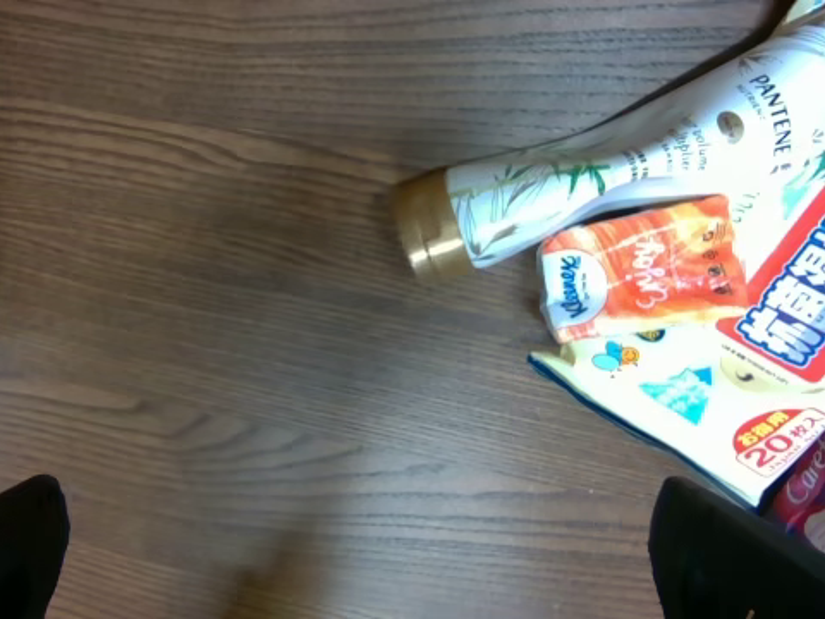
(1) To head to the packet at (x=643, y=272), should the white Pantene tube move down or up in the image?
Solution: Down.
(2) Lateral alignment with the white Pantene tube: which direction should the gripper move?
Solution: Right.
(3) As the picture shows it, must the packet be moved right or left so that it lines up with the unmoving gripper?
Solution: Left.
